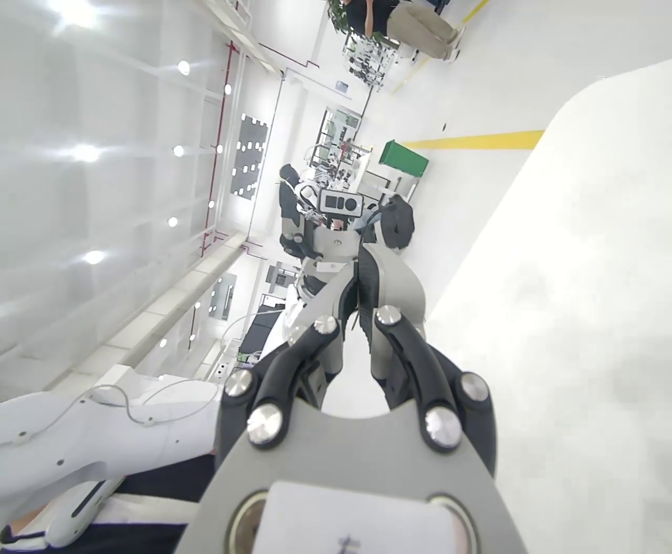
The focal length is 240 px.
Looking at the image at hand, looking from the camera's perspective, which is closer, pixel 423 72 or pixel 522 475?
pixel 522 475

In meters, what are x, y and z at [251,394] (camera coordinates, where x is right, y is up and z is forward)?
(-0.030, -0.039, 0.068)

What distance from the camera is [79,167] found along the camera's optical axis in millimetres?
3661

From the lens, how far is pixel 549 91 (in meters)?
1.267

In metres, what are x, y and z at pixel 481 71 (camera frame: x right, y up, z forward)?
(1.105, 1.660, 2.068)

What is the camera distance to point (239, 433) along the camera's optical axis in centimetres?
6.0

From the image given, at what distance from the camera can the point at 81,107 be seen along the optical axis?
3.446 m

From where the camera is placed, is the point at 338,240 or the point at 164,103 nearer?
the point at 338,240

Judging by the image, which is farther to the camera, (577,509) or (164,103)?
(164,103)

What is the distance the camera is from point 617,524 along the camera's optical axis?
0.600 ft

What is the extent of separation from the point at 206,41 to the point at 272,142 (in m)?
2.291

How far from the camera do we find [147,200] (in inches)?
194.53

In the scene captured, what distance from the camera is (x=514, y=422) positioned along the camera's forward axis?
0.285 meters

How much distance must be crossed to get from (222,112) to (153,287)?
4.858 meters

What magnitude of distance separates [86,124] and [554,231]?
5863mm

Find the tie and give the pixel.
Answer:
[357, 313]

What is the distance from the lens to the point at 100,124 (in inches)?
147.65

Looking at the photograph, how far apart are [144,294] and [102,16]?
5.064m
